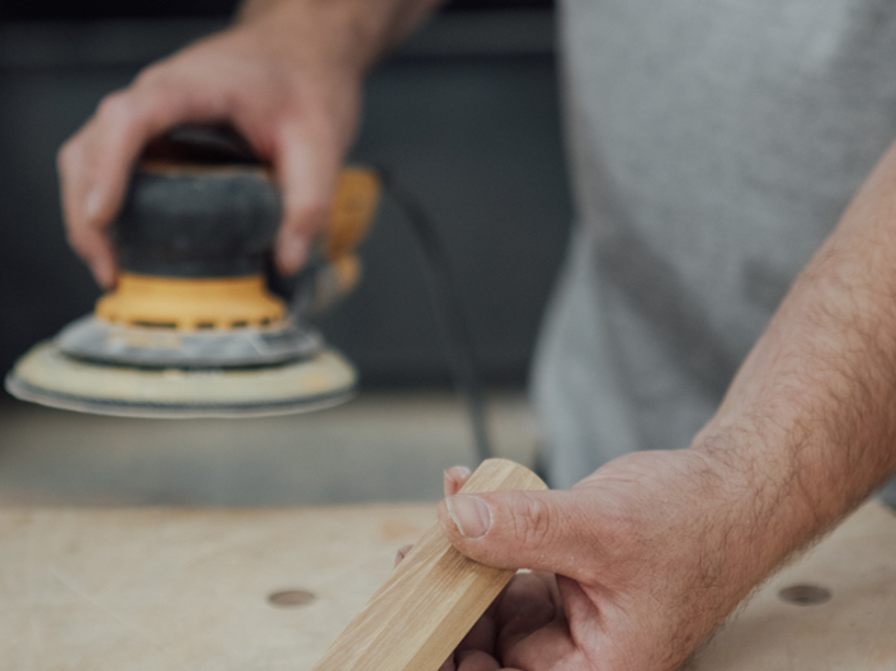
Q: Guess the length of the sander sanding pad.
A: Physically, the sander sanding pad is about 0.15 m in length.
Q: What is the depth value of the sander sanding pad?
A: In this image, the depth of the sander sanding pad is roughly 0.85 m.
